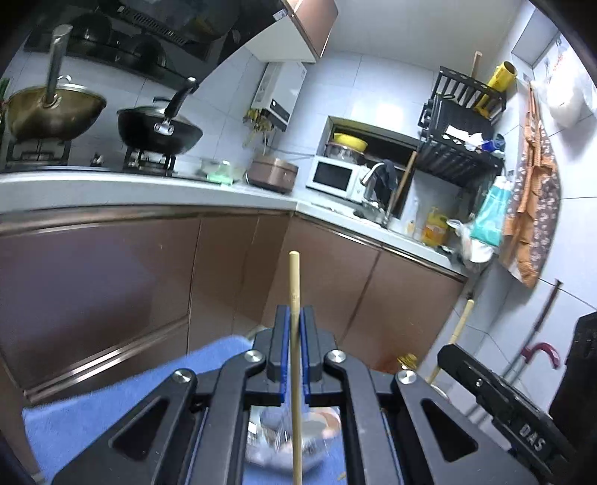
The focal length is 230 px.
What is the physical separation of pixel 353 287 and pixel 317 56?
51.19 inches

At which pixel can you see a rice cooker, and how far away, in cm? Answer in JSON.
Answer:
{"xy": [272, 174], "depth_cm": 136.0}

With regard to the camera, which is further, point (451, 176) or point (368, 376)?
point (451, 176)

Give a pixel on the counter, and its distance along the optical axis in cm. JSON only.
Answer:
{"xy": [112, 190], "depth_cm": 28.7}

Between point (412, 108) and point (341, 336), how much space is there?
1.612 meters

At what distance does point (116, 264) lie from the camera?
35.0 cm

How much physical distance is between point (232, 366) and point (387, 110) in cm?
179.3

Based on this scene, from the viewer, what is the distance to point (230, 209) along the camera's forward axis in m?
0.654

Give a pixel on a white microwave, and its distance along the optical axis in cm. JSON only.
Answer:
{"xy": [334, 177], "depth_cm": 152.6}

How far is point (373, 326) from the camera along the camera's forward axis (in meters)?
1.033

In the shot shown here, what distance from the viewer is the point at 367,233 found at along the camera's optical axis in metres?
0.987

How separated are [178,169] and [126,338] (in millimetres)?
883

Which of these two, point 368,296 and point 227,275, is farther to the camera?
point 368,296

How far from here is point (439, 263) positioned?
872 mm

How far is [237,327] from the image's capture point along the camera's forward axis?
1001mm

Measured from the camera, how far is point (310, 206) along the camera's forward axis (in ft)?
3.501

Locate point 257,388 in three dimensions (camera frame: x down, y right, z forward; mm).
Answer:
(48, -13, 68)

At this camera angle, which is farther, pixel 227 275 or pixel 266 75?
pixel 266 75

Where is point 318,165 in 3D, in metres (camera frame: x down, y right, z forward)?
(-0.616, 0.160, 1.563)

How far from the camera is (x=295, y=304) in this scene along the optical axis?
120 mm
